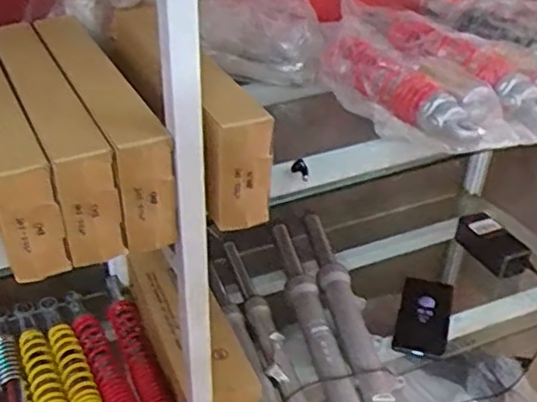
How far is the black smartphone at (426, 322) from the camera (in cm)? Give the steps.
Edges: (431, 281), (416, 356)
Actual span across the line of sight ≈ 12.0 cm
Span in the image = √((431 - 416)² + (356 - 281)²) = 76 px
Focal length ≈ 640 px
Depth = focal length · actual span / span in the image = 640 · 12.0 / 76 = 101.1 cm
